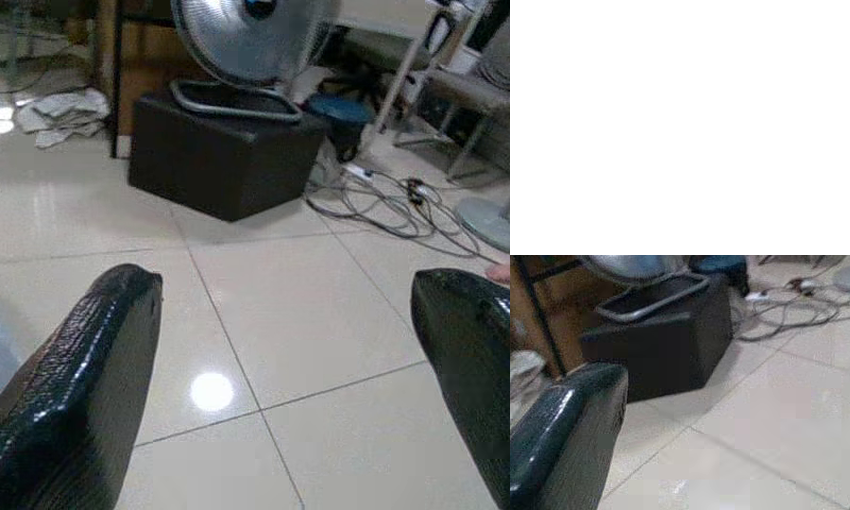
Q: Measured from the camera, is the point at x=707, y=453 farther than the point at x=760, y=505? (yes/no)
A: yes
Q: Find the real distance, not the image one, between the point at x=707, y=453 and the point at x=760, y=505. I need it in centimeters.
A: 21.9
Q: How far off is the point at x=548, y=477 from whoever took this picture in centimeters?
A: 6.6
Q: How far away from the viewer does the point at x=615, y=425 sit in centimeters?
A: 10.4
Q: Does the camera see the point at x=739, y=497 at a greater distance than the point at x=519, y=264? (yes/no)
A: no
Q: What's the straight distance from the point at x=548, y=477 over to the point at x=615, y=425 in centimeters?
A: 3.8
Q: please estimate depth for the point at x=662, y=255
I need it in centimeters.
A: 122.9
